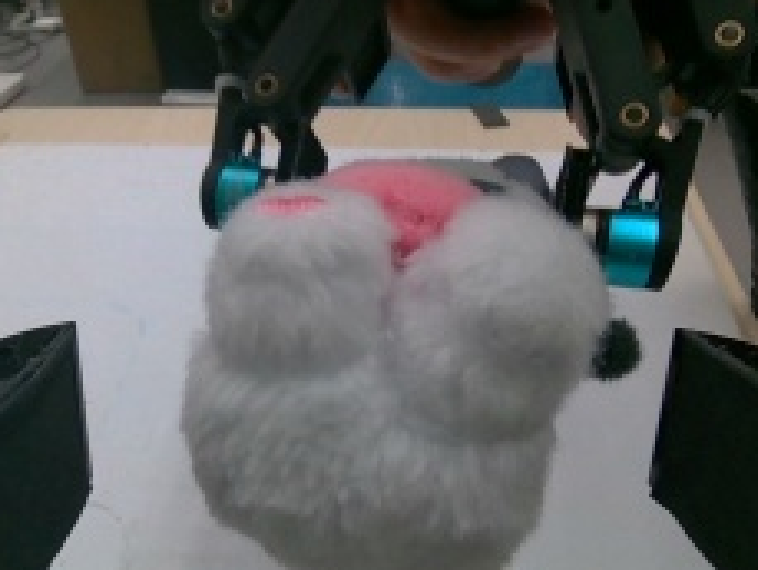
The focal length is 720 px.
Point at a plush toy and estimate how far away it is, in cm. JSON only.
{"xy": [412, 329], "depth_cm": 8.0}
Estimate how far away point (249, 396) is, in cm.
8.3
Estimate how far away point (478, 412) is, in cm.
7.9
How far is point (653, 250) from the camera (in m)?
0.13
